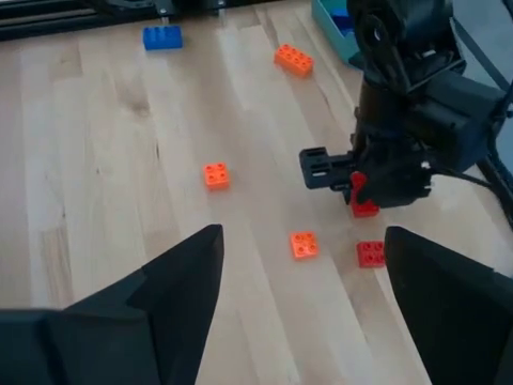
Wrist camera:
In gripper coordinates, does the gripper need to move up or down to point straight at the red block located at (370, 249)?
down
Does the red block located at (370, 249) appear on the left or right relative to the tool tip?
right
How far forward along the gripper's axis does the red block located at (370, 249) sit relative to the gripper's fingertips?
about 30.9 centimeters
